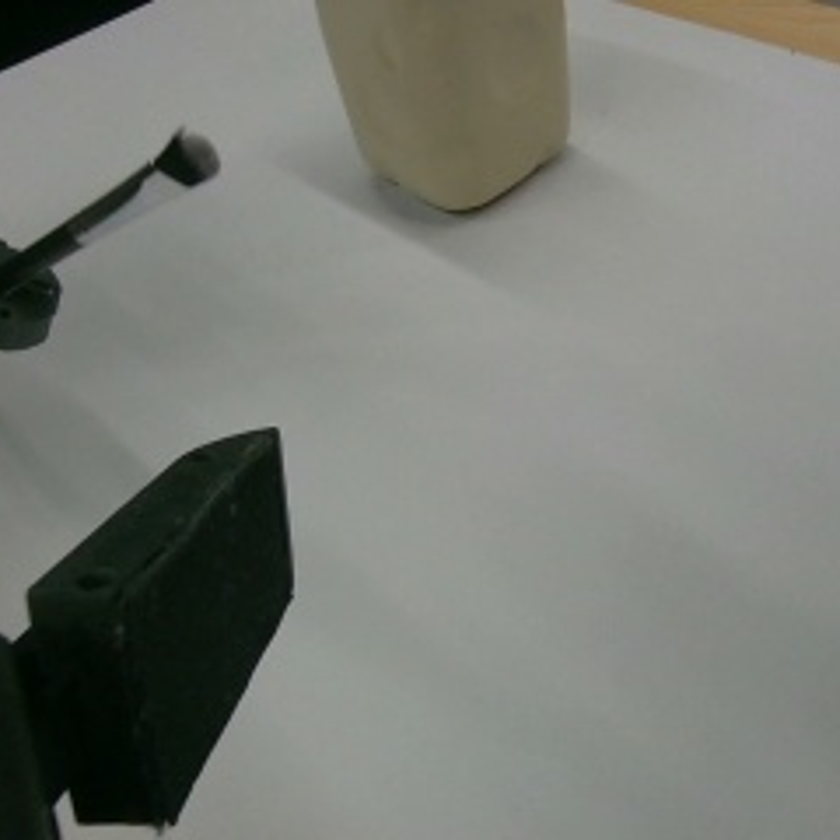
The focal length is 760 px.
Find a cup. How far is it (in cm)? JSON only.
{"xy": [449, 96], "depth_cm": 28.4}
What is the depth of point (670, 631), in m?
0.21
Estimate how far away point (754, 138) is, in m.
0.35
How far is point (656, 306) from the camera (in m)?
0.29
